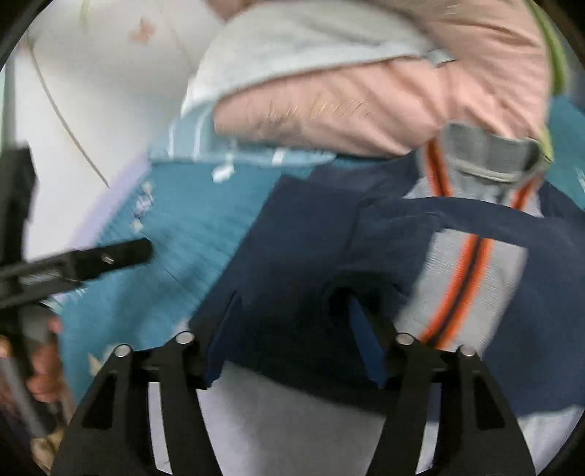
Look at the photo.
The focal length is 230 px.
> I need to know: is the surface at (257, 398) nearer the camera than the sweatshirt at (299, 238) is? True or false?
True.
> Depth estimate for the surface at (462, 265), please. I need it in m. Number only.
0.127
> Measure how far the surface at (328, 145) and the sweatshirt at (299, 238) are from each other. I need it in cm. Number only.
11.9
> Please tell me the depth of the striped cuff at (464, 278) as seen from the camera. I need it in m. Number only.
0.121
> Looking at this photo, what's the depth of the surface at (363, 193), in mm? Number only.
197
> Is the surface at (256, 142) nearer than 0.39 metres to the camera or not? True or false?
True.
